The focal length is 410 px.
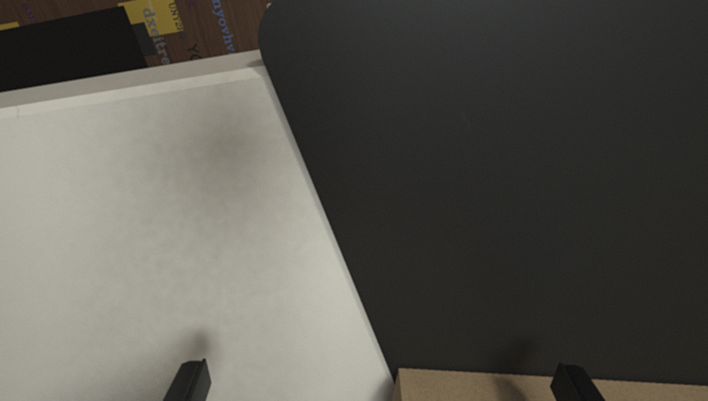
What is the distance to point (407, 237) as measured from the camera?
0.375 ft

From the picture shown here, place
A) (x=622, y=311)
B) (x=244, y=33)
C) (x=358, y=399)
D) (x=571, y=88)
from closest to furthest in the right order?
(x=571, y=88) → (x=622, y=311) → (x=358, y=399) → (x=244, y=33)

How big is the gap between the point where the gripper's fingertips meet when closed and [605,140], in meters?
0.08

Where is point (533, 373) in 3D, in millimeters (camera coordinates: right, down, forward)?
(63, 61, 144)

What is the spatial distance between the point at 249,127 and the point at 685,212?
0.12 metres

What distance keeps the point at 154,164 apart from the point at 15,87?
1.845 ft

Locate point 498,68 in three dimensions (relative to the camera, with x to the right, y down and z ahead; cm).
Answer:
(3.2, -2.9, 9.1)

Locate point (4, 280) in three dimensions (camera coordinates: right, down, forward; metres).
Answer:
(-0.106, 0.024, 0.125)

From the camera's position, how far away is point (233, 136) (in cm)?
10.1

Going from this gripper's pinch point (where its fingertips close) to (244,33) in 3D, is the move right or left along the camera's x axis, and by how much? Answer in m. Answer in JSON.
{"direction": "left", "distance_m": 0.219}

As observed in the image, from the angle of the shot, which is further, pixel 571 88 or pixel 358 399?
pixel 358 399

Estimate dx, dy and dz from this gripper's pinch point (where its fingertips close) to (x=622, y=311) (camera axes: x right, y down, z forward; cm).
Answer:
(7.6, -1.4, 1.1)

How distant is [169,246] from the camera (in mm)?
118

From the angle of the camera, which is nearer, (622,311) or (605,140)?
(605,140)

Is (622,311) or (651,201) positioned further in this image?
(622,311)

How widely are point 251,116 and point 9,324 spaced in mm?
113

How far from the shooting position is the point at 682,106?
95 millimetres

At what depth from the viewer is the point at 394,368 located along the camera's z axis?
0.14m

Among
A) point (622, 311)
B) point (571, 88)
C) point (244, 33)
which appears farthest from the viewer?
point (244, 33)

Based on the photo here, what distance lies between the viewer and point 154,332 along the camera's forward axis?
0.14 m

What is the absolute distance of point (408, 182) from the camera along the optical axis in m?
0.10

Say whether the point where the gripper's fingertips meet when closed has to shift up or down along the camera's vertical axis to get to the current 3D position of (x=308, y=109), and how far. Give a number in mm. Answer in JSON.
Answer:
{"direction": "up", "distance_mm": 70}

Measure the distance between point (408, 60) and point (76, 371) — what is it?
15.5cm

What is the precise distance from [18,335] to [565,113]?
0.18m

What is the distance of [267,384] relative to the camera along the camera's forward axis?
150 mm

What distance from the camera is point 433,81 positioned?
0.303ft

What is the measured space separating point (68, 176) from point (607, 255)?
14.9 centimetres
